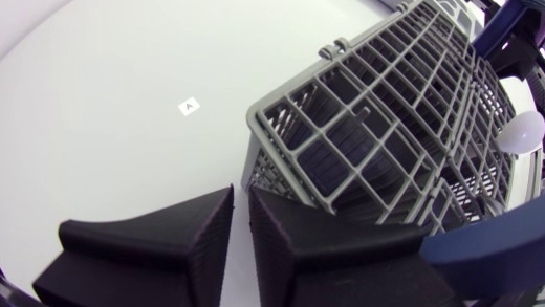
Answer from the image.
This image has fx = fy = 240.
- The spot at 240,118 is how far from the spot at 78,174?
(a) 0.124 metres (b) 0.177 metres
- b
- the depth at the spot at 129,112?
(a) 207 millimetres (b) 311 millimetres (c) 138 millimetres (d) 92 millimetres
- a
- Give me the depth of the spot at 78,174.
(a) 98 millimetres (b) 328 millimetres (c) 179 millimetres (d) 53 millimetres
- c
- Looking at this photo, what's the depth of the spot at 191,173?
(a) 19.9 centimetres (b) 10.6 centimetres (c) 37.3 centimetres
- a
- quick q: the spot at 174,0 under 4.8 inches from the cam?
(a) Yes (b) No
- b
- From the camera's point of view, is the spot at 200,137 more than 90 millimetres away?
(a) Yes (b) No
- a
